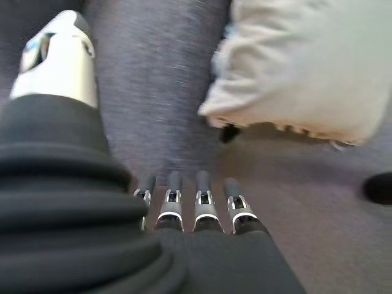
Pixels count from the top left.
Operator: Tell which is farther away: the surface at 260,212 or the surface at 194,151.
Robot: The surface at 260,212 lies farther out.
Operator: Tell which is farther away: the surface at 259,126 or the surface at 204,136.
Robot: The surface at 259,126 lies farther out.
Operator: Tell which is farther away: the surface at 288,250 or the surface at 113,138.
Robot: The surface at 288,250 lies farther out.
